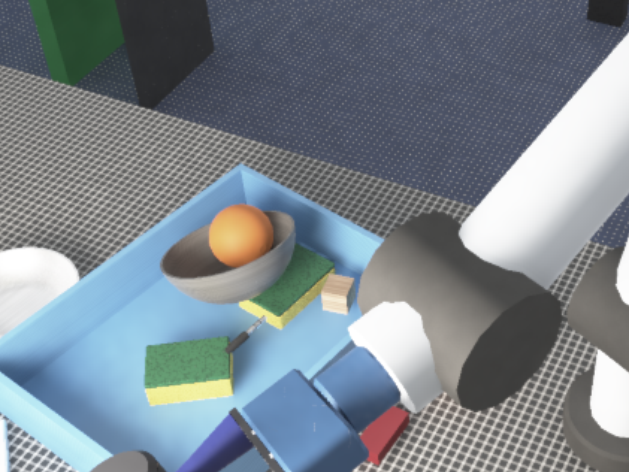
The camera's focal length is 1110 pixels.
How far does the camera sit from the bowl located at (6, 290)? About 1.38 m
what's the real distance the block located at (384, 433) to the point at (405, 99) About 1.78 m
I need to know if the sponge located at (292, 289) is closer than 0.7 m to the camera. No
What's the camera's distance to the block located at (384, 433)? About 1.16 m
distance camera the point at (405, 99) About 2.85 m
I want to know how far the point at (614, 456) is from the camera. About 1.09 m
